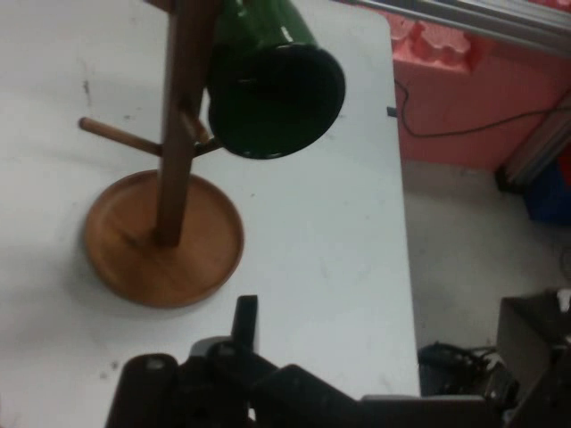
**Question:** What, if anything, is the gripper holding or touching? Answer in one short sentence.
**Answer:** The gripper does not appear to be holding or touching anything.

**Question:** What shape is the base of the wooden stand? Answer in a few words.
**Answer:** Round

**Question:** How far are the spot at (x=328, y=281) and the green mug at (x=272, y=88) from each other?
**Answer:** around 23.1cm

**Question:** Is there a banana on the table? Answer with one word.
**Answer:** No

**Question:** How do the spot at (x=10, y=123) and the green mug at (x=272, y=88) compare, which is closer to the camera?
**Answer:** the green mug at (x=272, y=88)

